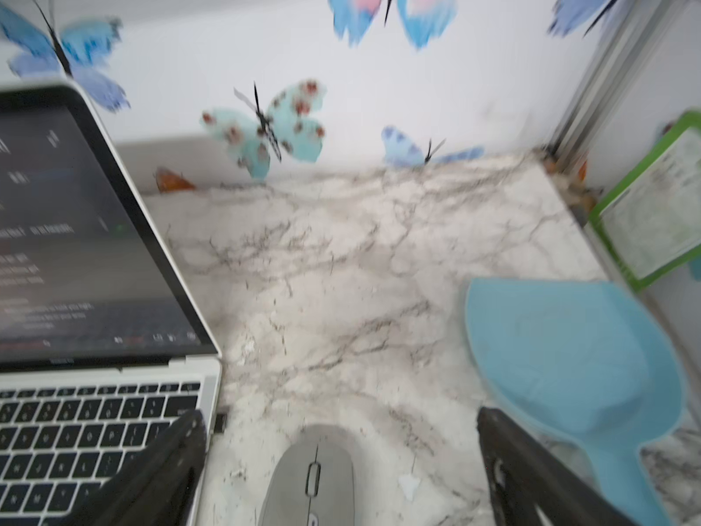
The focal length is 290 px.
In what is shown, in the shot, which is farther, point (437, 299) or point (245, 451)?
point (437, 299)

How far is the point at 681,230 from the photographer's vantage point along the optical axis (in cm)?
29.0

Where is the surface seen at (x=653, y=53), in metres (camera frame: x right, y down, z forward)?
(0.297, -0.192, 0.304)

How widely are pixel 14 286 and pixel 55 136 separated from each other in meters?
0.134

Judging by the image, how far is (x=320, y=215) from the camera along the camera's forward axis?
1.156 ft

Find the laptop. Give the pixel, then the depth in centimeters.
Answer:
[49, 432], 22.9 centimeters

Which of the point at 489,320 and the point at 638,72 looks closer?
the point at 489,320

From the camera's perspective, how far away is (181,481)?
0.264 ft

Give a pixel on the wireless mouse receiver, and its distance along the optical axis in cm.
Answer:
[221, 422], 23.0 cm

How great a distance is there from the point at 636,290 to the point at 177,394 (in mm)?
451

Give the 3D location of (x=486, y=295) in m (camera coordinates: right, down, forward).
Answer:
(0.128, 0.029, 0.287)

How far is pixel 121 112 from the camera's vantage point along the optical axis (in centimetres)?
32.0

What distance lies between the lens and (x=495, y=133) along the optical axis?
0.373 metres

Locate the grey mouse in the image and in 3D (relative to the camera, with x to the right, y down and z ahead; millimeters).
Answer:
(313,477), at (-25, 136, 199)

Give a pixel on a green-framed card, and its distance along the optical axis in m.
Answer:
(676, 200), 0.294 m

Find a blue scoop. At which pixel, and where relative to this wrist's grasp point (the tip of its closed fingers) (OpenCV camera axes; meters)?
[572,354], offset (0.174, 0.017, 0.146)

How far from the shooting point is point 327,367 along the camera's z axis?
0.257m

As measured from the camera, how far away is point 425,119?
1.160 feet

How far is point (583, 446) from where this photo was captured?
207 millimetres

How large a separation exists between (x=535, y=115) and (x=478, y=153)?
6.9cm

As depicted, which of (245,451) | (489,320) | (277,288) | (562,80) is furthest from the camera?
(562,80)
